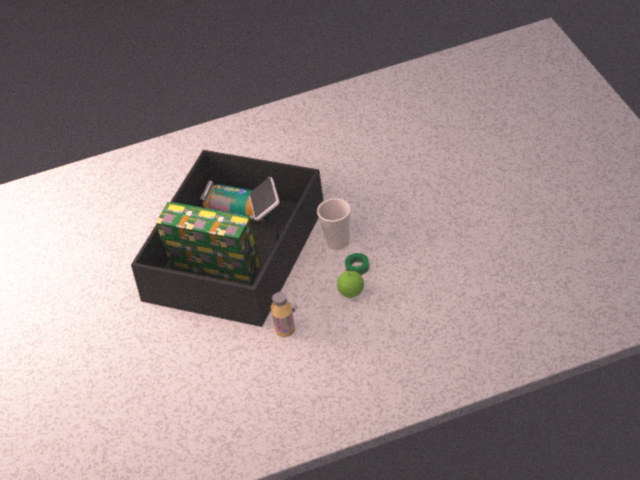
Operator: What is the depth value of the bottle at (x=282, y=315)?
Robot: About 9.8 ft.
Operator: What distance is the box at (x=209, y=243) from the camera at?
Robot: About 10.1 ft.
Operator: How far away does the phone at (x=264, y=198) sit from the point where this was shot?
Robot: About 10.4 ft.
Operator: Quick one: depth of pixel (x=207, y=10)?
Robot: About 17.7 ft.
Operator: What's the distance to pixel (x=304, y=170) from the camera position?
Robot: About 10.7 ft.
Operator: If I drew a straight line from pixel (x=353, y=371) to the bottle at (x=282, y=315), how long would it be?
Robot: About 0.6 ft.
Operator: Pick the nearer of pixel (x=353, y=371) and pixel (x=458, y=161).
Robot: Pixel (x=353, y=371).
